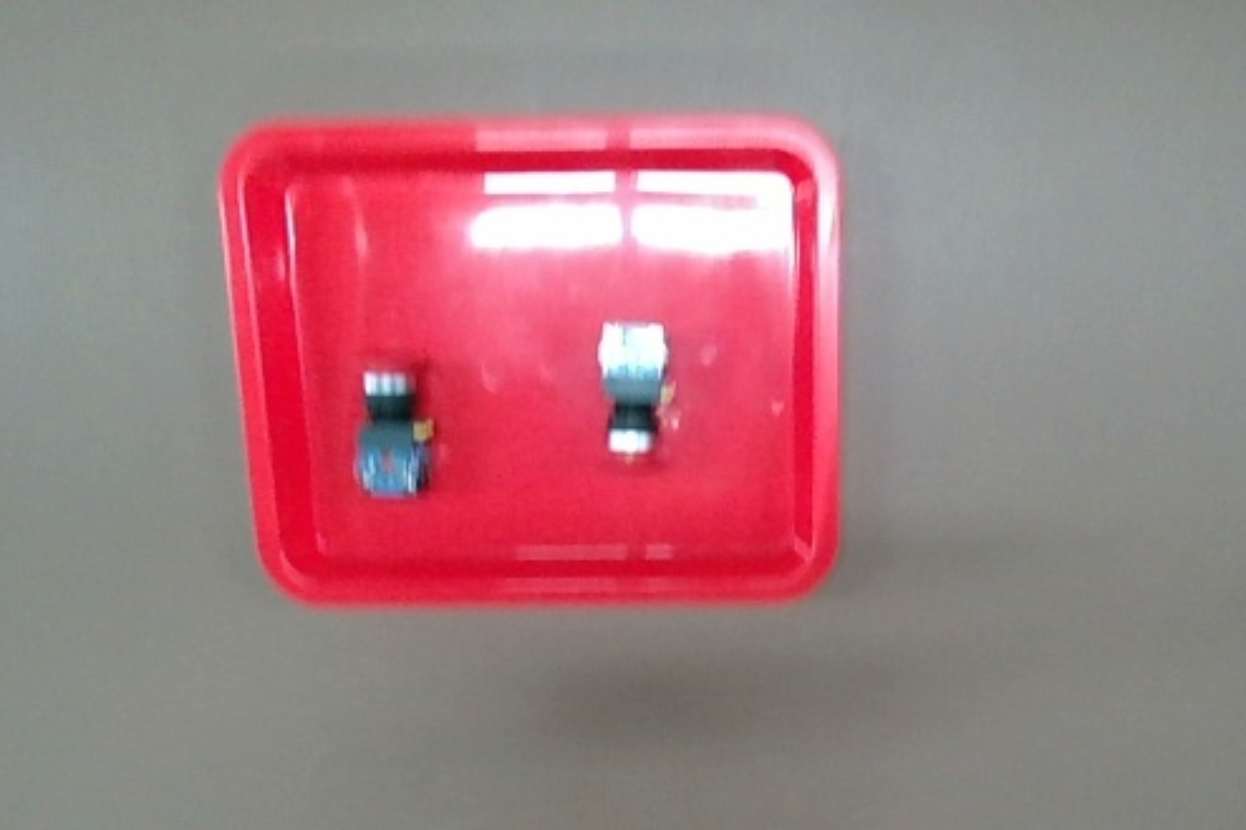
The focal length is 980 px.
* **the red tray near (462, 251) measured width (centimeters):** 32.9
